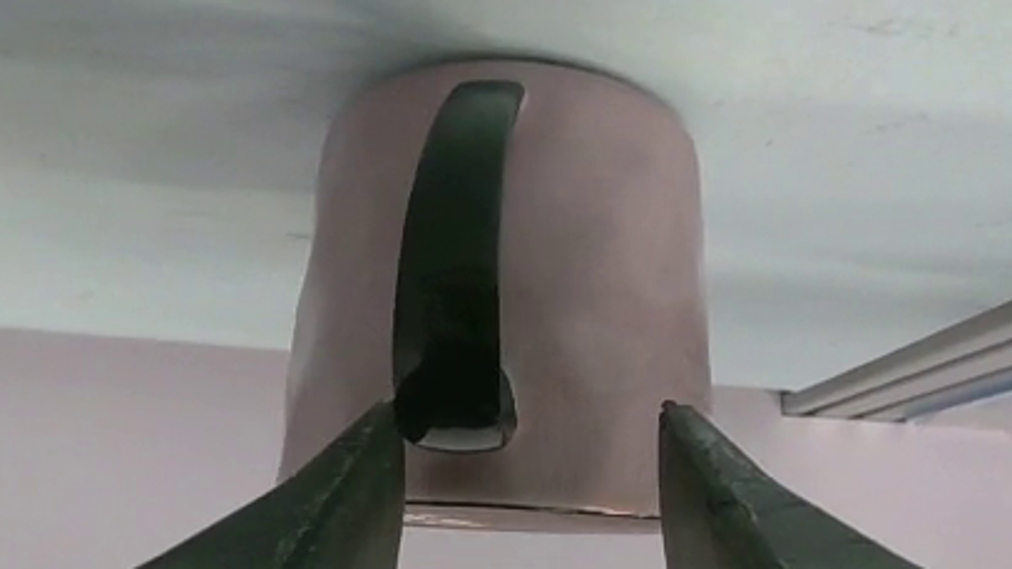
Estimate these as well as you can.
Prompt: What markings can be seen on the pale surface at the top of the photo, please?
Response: Faint streaks and small scuffs

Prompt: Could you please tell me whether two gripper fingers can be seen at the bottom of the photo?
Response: Yes, two gripper fingers are visible at the bottom.

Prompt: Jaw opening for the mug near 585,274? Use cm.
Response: Around 7.7 cm across.

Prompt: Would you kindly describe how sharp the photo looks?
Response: Somewhat soft and slightly blurry

